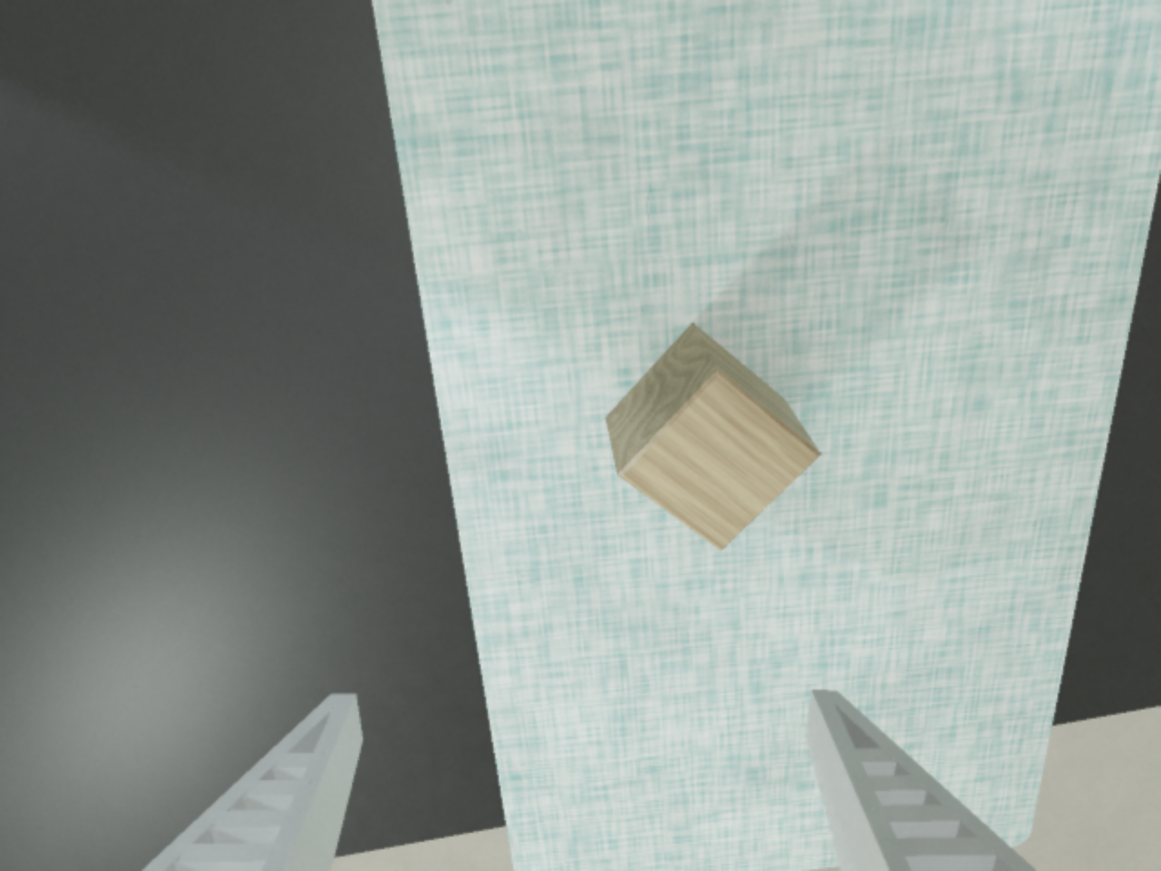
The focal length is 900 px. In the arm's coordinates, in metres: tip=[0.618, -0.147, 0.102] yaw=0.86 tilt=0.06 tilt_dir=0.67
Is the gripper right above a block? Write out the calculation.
Block: pixel (708, 438)
Spot straight below the gripper: (554, 387)
Gap right in the picture ≈ 0.043 m
Gap up in the picture ≈ 0.000 m
Picture right, in the arm's axes = (cos(yaw), sin(yaw)) = (cos(0.86), sin(0.86)) = (0.652, 0.758)
Picture up, in the arm's axes = (-sin(yaw), cos(yaw)) = (-0.758, 0.652)
Move = gap right · picture right + gap up · picture up = 0.043 · (0.652, 0.758) + 0.000 · (-0.758, 0.652) = (0.028, 0.033) m
Goal = tip + move = (0.618, -0.147) + (0.028, 0.033) = (0.646, -0.114) m
Length of the move = √(0.028² + 0.033²) = 0.043 m
Lined up (within 0.02 m)? 0.043 ≥ 0.02, so no
